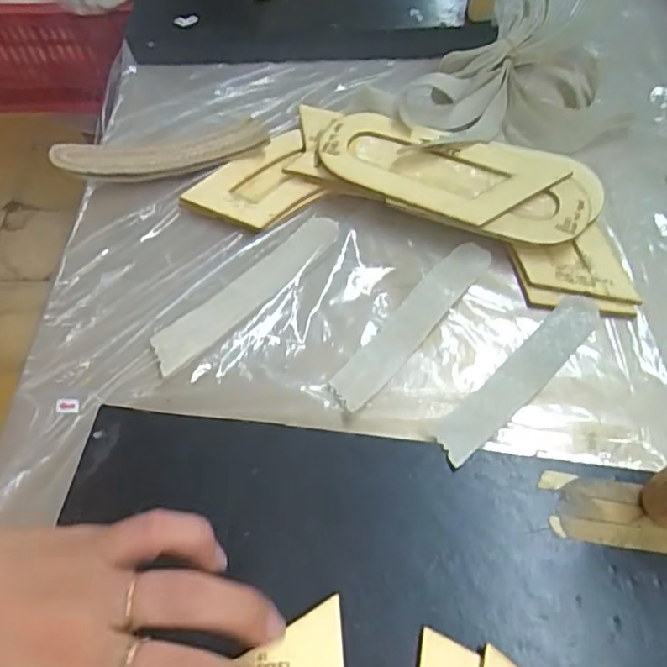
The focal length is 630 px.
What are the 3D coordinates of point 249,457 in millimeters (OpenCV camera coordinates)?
(-41, 61, 311)

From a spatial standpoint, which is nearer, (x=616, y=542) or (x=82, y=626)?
(x=82, y=626)

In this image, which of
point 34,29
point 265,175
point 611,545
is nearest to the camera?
point 611,545

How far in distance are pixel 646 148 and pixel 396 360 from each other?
26.0 cm

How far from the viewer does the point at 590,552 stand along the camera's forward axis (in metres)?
0.286

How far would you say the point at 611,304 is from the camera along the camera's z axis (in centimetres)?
38.2

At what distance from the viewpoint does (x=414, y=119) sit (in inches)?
17.06

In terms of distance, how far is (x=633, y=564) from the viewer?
28.3 centimetres

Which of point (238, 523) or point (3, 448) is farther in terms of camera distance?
point (3, 448)

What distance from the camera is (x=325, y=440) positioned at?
31.5 cm

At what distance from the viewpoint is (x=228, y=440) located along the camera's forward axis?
31.8cm

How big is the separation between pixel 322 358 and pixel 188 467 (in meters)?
0.100

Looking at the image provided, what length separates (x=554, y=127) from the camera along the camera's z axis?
18.46 inches

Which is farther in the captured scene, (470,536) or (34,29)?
(34,29)

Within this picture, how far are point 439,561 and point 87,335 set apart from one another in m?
0.236

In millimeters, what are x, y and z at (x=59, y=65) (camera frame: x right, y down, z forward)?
(-419, -410, 963)

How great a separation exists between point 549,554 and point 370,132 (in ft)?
0.947

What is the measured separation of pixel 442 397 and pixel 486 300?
0.077 meters

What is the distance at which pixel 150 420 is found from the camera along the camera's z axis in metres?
0.325

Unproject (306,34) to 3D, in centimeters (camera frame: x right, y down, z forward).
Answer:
(-2.2, -24.5, 51.6)

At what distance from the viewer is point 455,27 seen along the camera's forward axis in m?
0.510

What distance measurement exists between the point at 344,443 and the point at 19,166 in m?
1.509

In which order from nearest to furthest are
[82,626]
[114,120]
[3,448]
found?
[82,626] → [3,448] → [114,120]
